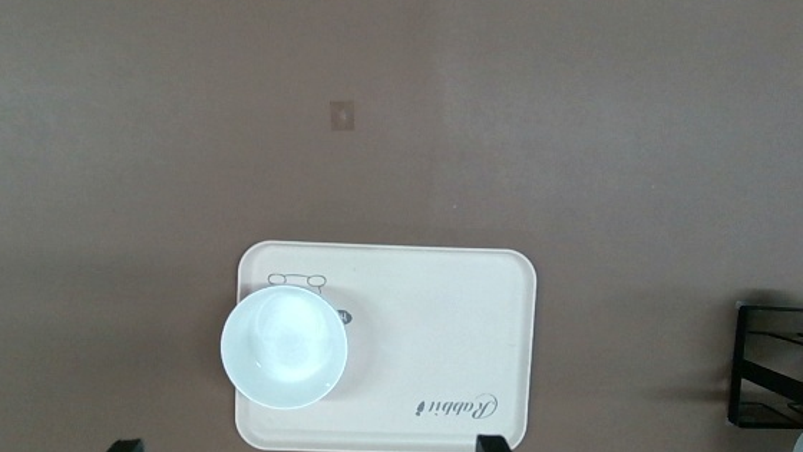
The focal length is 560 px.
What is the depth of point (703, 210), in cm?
57.8
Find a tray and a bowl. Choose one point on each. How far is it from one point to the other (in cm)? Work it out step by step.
Tray: pixel (438, 317), depth ≈ 58.1 cm
Bowl: pixel (284, 337), depth ≈ 56.3 cm
Difference in the image plane ≈ 15.9 cm
Depth difference = 58.1 - 56.3 = 1.8 cm
Distance = √(difference in the image plane² + depth difference²) = √(15.9² + 1.8²) = 16.0 cm
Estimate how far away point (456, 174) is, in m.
0.570
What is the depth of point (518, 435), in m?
0.591
